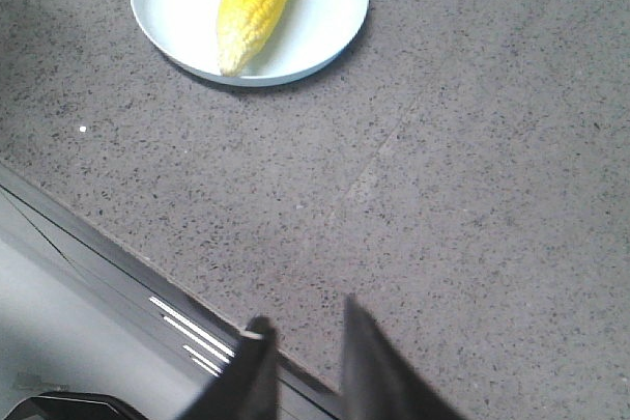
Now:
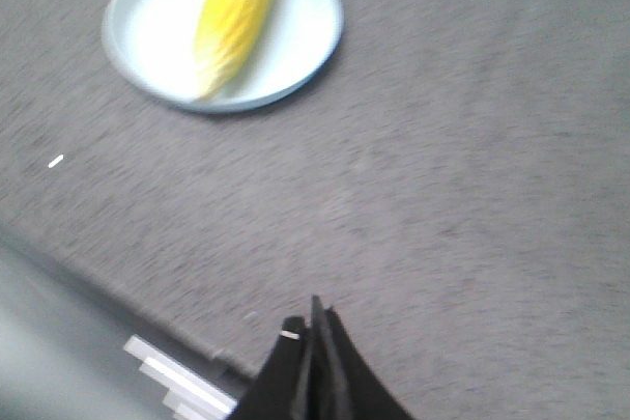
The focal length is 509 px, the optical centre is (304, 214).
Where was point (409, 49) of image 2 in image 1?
[442, 29]
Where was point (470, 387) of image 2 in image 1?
[493, 379]
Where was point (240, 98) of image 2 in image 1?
[267, 73]
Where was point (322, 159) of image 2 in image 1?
[350, 140]
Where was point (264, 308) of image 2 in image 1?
[288, 290]
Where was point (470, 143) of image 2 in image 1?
[502, 131]
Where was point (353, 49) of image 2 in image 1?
[385, 27]
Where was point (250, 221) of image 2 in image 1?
[275, 201]
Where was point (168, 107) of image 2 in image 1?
[193, 79]
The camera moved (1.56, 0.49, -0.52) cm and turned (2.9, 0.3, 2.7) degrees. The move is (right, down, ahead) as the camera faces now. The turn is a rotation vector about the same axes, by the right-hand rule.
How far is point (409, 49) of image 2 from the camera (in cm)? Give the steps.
Same point in image 1: (442, 29)
Lens distortion: small
Without the rotation = (442, 29) rotated by (-2.9, -0.3, -2.7) degrees = (429, 52)
Disparity in x = 429 - 409 = 20 px
Pixels from centre = 429 - 304 = 125 px
Depth = (focal length * move right - pixels from centre * move ahead) / disparity = (509 * 1.56 - 125 * (-0.52)) / 20 = (794.04 - (-65)) / 20 = 859.04 / 20 = 43.0 cm
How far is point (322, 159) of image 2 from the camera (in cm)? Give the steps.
Same point in image 1: (350, 140)
Lens distortion: small
Without the rotation = (350, 140) rotated by (-2.9, -0.3, -2.7) degrees = (344, 164)
Disparity in x = 344 - 322 = 22 px
Pixels from centre = 344 - 304 = 40 px
Depth = (focal length * move right - pixels from centre * move ahead) / disparity = (509 * 1.56 - 40 * (-0.52)) / 22 = (794.04 - (-20.8)) / 22 = 814.84 / 22 = 37.0 cm
